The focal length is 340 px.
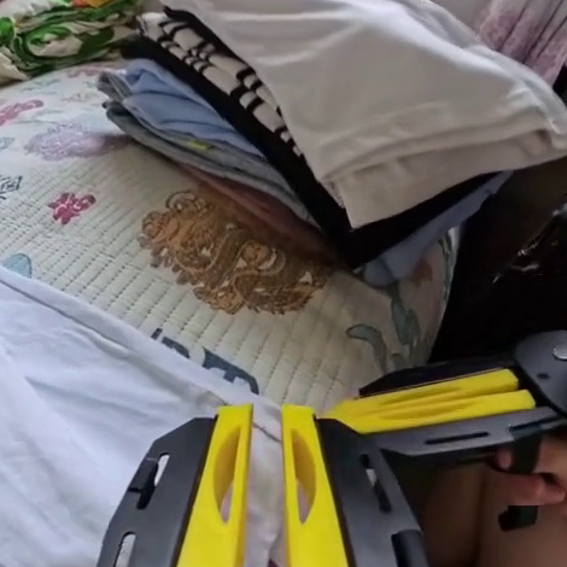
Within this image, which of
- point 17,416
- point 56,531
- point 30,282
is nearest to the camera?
point 56,531

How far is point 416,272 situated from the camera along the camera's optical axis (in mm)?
656

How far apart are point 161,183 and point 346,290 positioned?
0.394 m

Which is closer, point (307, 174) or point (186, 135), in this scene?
point (307, 174)

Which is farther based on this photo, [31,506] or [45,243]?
[45,243]

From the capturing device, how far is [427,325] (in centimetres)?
62.2

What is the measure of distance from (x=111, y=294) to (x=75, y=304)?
0.165 feet

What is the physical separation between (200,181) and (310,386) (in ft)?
1.483

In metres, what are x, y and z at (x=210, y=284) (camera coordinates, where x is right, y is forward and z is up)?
(-0.102, 0.482, 0.002)

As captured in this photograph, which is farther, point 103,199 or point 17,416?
point 103,199

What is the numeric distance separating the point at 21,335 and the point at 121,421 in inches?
7.25

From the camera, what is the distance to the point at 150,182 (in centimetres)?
62.8

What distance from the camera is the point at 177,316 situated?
0.427 meters

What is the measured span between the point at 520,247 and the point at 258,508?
2.800ft

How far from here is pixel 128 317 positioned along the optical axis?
0.404 meters

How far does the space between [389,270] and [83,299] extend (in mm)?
442

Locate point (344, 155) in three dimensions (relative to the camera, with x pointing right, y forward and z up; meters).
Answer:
(0.073, 0.415, 0.160)

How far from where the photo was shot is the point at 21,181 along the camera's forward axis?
584 millimetres

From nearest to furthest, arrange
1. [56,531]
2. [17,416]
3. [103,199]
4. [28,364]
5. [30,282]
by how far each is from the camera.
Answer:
[56,531]
[17,416]
[28,364]
[30,282]
[103,199]

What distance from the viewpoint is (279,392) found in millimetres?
382

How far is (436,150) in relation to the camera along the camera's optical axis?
421mm

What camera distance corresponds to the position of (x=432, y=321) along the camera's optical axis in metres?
0.647

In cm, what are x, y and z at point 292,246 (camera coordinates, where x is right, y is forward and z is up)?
(1.5, 56.7, 6.0)
